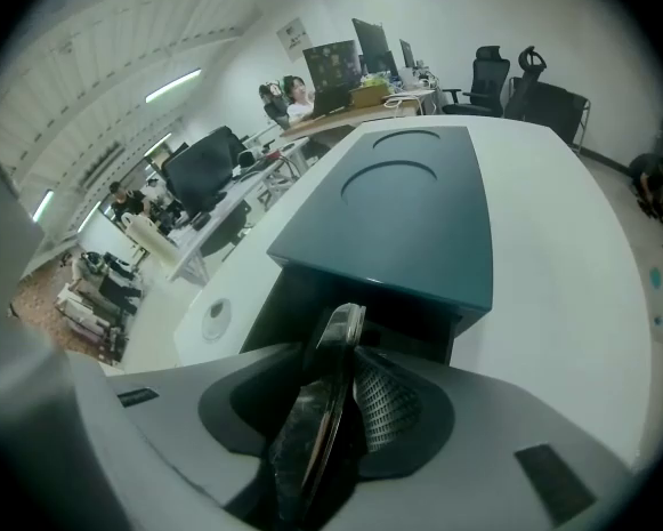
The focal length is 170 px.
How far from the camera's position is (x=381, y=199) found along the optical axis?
12.8cm

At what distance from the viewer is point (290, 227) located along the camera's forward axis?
0.147m

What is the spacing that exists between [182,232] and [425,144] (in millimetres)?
918

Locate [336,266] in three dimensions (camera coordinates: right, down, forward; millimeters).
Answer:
(3, 1, 105)

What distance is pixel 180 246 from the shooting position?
1.739 feet

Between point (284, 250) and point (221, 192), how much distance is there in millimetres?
764

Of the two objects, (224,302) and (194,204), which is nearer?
(224,302)

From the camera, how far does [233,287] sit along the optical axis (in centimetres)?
25.8

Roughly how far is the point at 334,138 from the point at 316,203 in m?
1.892

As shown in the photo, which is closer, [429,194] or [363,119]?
[429,194]

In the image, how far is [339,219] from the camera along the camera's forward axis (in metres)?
0.130

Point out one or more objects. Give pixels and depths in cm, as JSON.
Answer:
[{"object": "teal lid", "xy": [404, 211], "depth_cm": 11.2}, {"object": "round grommet", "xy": [213, 319], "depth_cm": 23.2}]

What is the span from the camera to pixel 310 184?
0.375 meters

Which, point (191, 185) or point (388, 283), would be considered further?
point (191, 185)

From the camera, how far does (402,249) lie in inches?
3.77

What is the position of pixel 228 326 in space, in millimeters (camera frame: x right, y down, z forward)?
(-144, 86, 215)

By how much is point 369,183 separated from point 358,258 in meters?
0.087

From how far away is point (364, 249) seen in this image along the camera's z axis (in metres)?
0.105
